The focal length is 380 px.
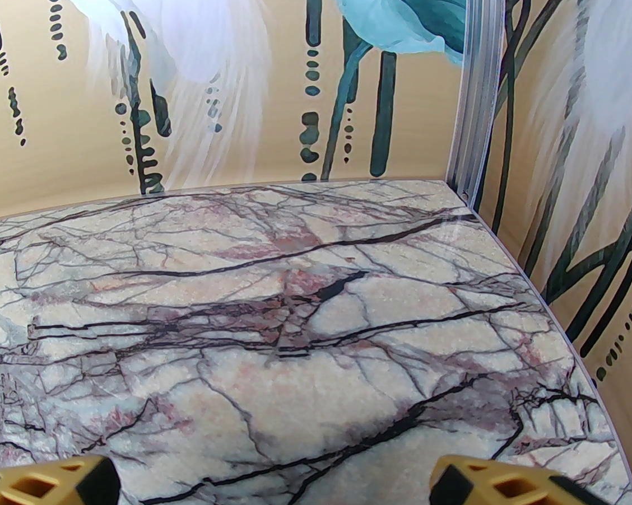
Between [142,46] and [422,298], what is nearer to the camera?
[422,298]

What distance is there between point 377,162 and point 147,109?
11.22 inches

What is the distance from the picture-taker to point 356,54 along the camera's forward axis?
0.377 metres

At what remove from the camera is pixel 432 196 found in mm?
413

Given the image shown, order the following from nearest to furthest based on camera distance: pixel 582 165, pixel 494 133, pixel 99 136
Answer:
1. pixel 582 165
2. pixel 99 136
3. pixel 494 133

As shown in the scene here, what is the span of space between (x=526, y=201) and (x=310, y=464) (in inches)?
13.92

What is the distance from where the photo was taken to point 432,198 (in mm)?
408

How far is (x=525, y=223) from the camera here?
37.5 cm

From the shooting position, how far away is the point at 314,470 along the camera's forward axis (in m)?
0.171

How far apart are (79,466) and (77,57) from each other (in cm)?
41.7

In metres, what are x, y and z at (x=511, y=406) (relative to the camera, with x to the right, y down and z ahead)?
(0.130, 0.096, 0.201)

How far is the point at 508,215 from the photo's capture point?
1.341 ft

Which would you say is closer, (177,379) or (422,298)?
(177,379)

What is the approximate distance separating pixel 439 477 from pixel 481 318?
0.654 ft

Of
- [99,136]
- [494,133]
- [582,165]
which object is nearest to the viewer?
[582,165]

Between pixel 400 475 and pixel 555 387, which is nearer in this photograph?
pixel 400 475

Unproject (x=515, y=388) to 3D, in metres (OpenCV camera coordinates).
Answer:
(0.137, 0.088, 0.212)

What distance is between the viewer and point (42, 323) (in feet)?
0.766

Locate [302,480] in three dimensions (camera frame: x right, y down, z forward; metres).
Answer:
(-0.004, 0.116, 0.166)

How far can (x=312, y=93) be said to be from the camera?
0.398 meters

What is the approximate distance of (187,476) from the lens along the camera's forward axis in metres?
0.162

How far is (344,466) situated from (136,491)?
0.112m

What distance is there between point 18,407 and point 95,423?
0.066 m
